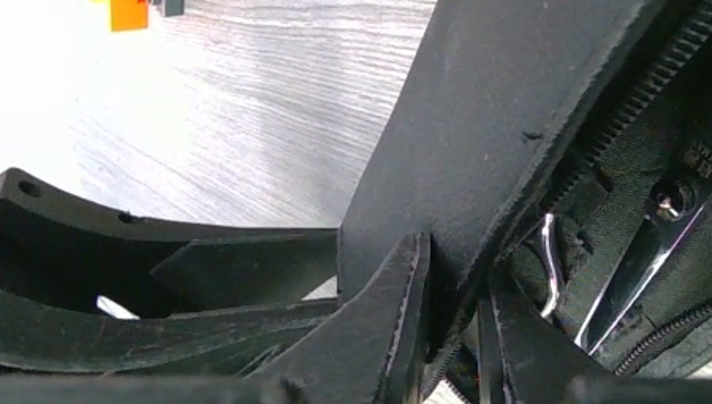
Query: the spot at pixel (337,238) or the spot at pixel (173,175) nearer to camera
Reply in plain English.
Result: Going with the spot at pixel (337,238).
Query: the spot at pixel (223,119) or the spot at pixel (288,62) nearer to camera
Reply in plain English.
Result: Going with the spot at pixel (288,62).
Query: Calculate the distance from the spot at pixel (497,303) to the spot at pixel (173,175). Reply in plain English.
Result: 35.3 centimetres or so.
Query: Give the depth of the spot at pixel (562,121) relative to the camera. Reply in plain English.
Result: The spot at pixel (562,121) sits about 10.4 centimetres away.
Query: From the spot at pixel (562,121), how far is the spot at pixel (568,151)? Reply in plain English.
Result: About 0.6 centimetres, straight-line.
Query: Guess how far the spot at pixel (568,151) is from the lens. Reply in plain English.
Result: 10.7 centimetres or so.
